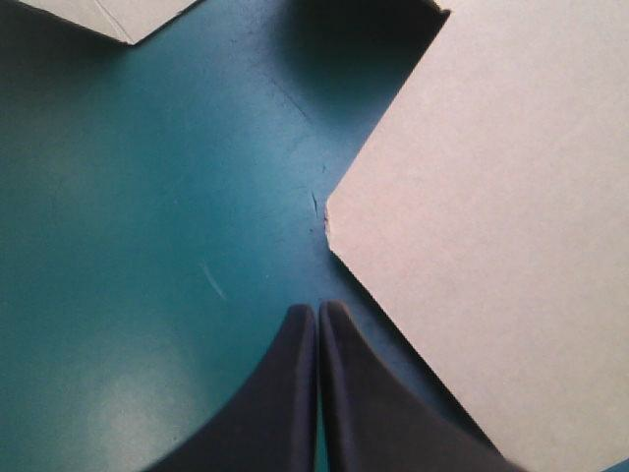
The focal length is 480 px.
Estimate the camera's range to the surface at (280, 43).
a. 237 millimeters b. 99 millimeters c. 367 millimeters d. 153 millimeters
a
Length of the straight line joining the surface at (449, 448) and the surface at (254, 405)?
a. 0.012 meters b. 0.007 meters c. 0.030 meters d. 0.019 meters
c
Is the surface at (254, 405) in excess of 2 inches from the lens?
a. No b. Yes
b
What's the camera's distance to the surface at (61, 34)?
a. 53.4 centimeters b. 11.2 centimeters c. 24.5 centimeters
c
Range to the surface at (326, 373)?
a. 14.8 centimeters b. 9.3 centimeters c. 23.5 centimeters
b
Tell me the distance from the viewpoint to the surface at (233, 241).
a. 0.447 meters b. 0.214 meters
b
